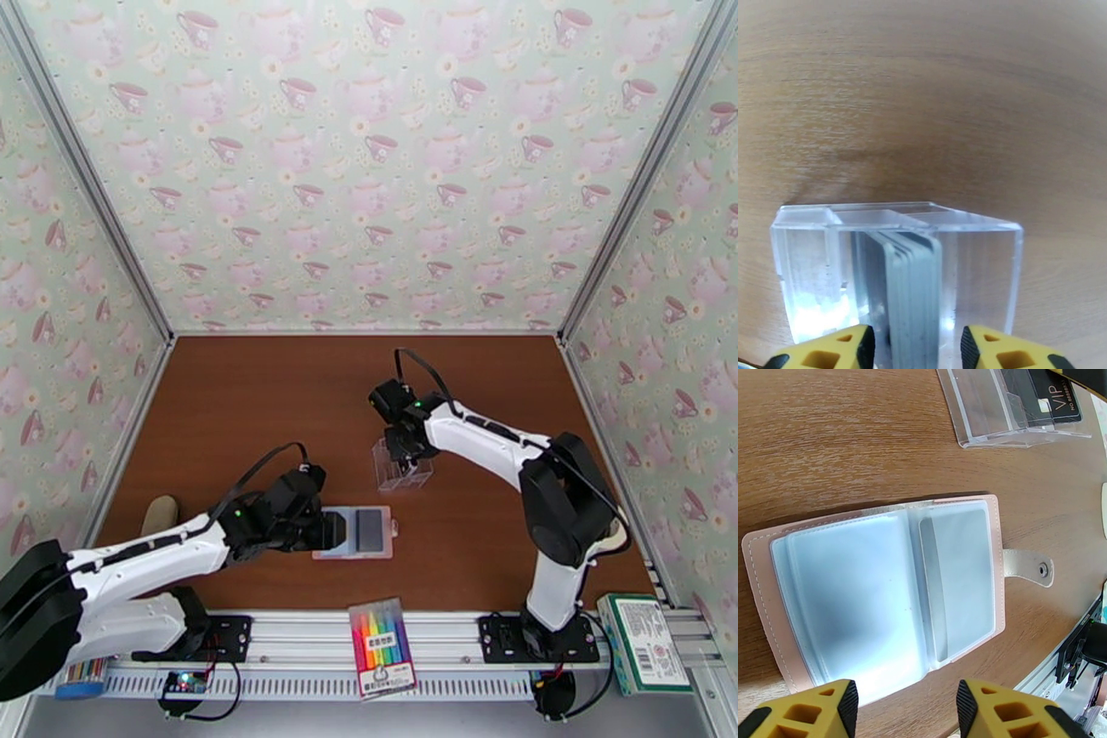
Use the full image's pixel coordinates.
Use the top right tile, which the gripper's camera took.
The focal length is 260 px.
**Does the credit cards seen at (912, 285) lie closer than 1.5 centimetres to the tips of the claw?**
Nope.

